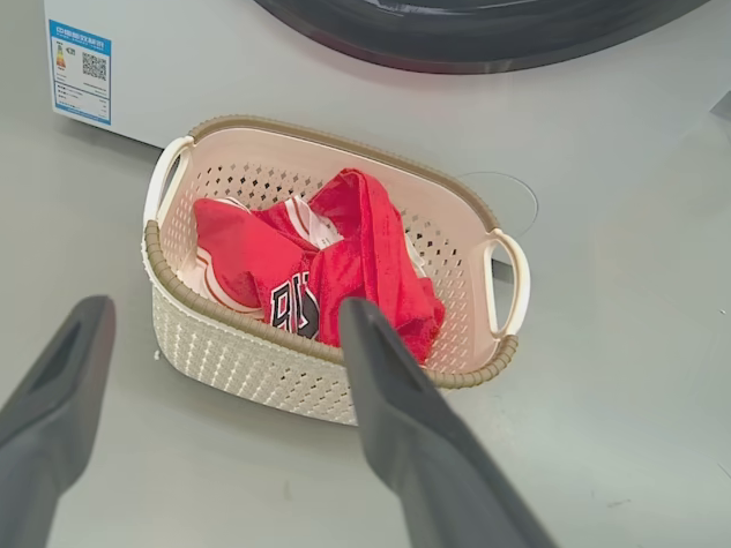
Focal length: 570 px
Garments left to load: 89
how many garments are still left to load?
There are 89 garments left to load.
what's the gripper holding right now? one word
Nothing
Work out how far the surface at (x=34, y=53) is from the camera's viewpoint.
~60.8 cm
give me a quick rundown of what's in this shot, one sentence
A gripper's two dark fingers are open near a beige perforated basket holding red clothing, in front of a white appliance with a dark round rim.
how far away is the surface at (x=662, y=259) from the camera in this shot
~87.5 cm
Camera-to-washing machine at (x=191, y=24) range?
~49.3 cm
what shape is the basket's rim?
Rounded rectangle
